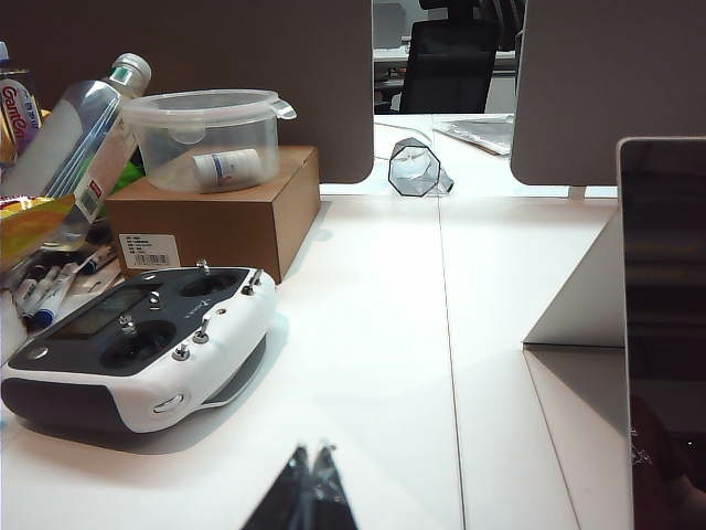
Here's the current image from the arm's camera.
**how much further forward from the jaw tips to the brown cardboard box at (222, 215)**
37.3 cm

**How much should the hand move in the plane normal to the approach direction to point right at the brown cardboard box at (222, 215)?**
14.3 cm to the left, then 8.7 cm down

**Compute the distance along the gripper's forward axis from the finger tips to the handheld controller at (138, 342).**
19.3 cm

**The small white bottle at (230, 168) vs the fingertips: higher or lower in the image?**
higher

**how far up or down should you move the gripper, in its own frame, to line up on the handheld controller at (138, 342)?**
11.0 cm down

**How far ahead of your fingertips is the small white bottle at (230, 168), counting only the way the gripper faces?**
40.5 cm

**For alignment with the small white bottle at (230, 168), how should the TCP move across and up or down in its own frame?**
13.9 cm to the left, then 4.8 cm down

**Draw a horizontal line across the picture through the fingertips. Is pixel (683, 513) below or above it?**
below

